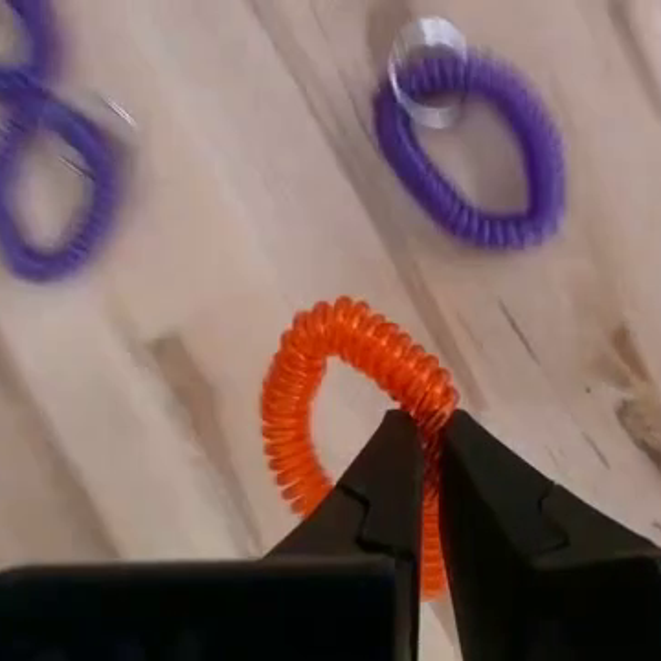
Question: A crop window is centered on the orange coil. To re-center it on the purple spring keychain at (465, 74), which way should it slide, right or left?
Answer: right

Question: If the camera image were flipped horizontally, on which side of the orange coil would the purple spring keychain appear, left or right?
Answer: left

